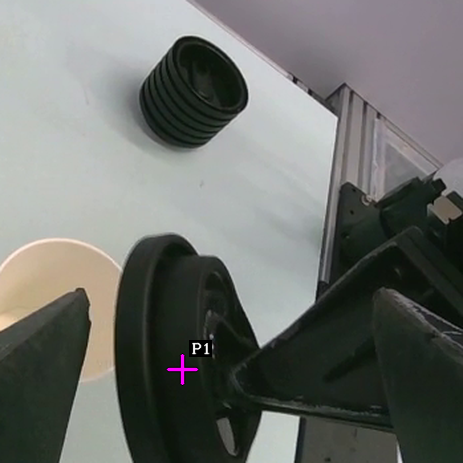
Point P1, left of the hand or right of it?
left
